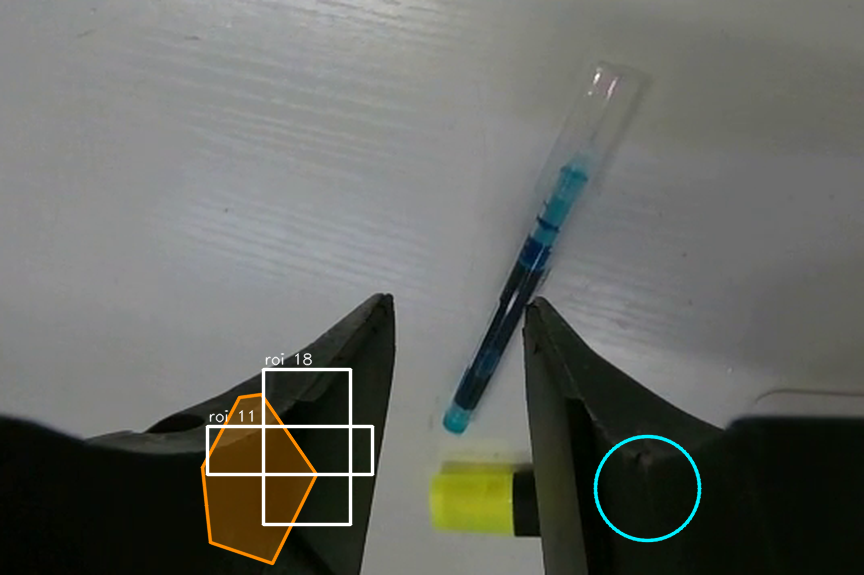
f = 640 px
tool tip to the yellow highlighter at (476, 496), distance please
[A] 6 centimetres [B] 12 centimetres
B
